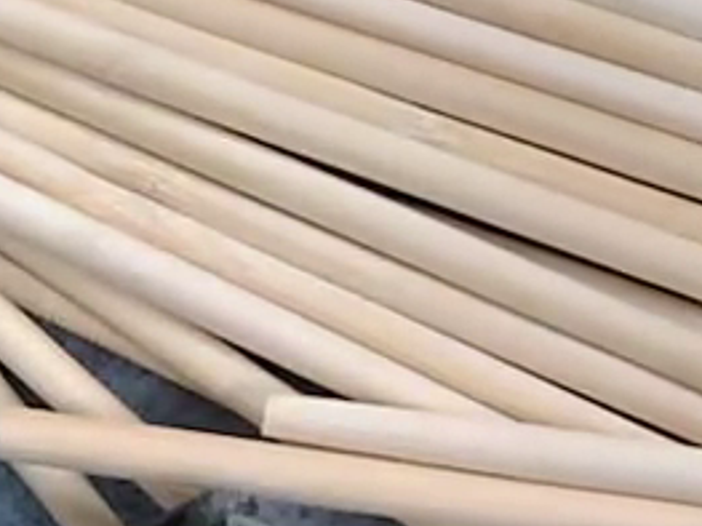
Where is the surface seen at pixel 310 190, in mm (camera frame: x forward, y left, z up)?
(129, 4, 8)

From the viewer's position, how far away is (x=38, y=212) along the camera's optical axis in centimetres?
12.5

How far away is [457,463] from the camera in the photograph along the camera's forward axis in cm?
12.2

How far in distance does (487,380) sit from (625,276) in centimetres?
1.9

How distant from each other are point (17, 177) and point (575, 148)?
0.059 meters

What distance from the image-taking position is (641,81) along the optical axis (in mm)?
132

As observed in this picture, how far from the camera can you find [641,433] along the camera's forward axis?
0.420ft

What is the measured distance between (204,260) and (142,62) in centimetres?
2.2

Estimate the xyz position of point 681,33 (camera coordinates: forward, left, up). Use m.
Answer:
(0.134, -0.035, 0.024)

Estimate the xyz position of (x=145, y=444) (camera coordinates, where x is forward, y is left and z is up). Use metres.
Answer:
(0.120, 0.021, -0.018)

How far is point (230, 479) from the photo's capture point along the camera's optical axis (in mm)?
120

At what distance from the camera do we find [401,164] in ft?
0.425

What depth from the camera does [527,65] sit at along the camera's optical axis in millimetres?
132

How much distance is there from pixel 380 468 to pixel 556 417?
0.79 inches

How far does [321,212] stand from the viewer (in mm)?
129

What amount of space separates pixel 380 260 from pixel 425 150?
0.012 m

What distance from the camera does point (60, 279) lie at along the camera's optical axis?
5.10 inches

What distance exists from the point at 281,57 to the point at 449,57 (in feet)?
0.059
